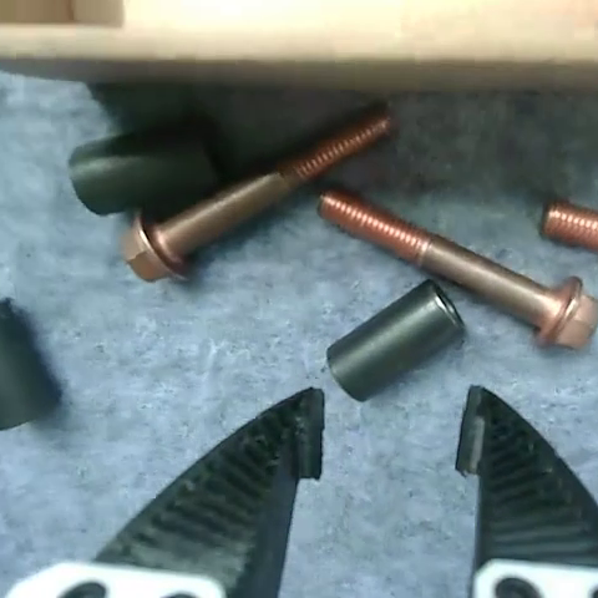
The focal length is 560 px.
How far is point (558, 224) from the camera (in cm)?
13.9
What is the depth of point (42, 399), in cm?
16.3
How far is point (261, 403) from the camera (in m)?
0.167
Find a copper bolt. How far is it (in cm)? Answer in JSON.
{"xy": [567, 314], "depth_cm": 13.6}
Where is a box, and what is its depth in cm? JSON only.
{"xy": [353, 44], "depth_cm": 8.9}
